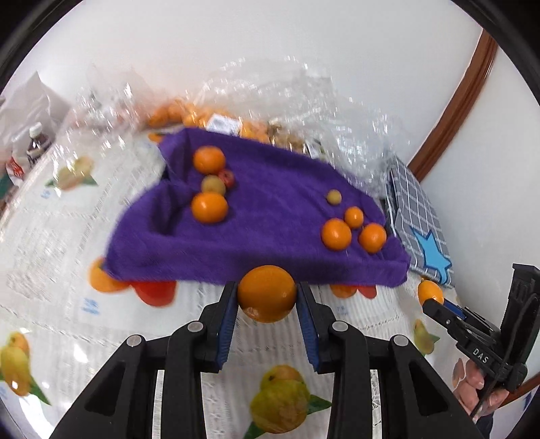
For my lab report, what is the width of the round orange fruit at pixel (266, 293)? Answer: 1.3 in
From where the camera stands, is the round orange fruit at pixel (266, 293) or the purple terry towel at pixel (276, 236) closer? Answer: the round orange fruit
